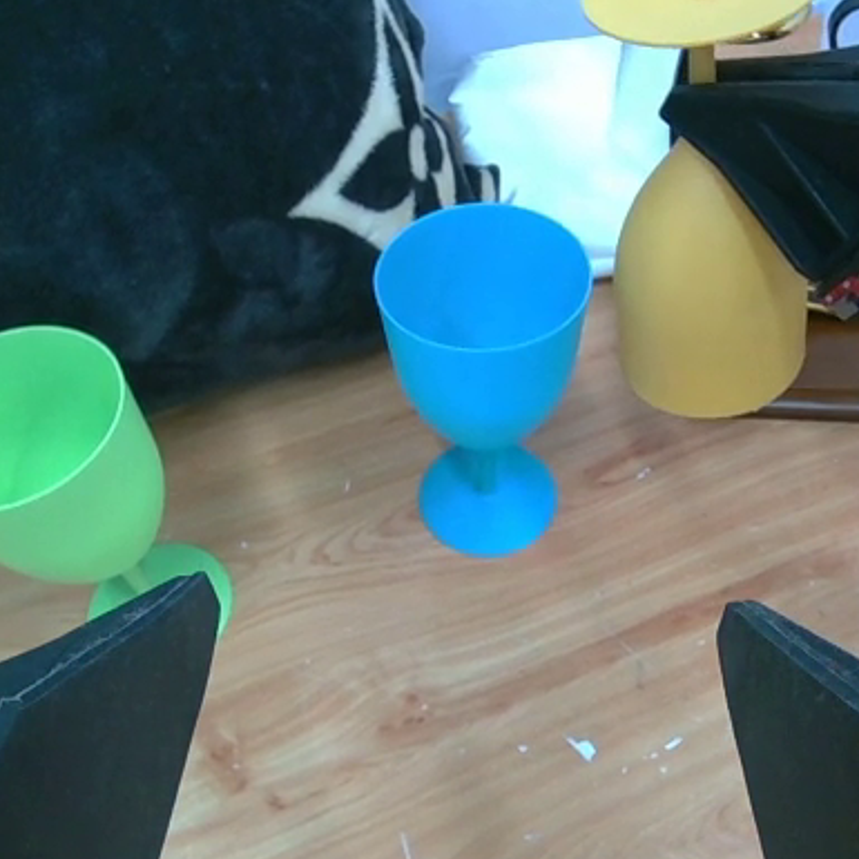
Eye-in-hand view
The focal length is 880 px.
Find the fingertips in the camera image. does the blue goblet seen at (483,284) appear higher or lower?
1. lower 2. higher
2

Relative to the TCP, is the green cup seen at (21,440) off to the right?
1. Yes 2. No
2

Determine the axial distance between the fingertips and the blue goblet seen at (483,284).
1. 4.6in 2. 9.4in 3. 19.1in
2

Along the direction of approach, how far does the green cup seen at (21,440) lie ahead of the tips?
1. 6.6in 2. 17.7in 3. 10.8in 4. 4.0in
1

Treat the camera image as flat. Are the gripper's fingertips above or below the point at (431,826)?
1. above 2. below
1

